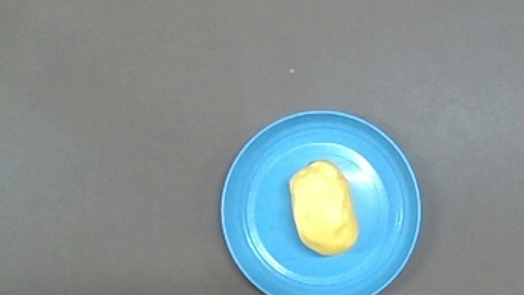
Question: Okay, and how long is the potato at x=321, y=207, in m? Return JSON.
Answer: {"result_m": 0.092}

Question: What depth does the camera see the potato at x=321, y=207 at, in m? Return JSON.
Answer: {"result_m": 0.556}

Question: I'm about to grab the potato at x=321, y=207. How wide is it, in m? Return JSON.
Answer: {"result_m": 0.058}

